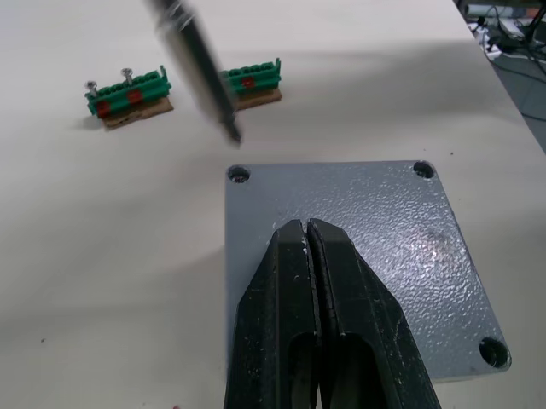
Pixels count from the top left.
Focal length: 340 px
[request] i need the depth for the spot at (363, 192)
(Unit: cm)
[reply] It's roughly 11.8 centimetres from the lens.
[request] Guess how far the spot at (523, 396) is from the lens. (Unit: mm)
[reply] Somewhere near 110 millimetres.
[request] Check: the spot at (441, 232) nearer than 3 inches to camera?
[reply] no
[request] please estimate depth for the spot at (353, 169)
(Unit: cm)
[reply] 12.3 centimetres from the camera.
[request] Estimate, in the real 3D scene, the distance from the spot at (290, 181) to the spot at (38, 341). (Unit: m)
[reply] 0.113 metres
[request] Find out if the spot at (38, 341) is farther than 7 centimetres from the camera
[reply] yes
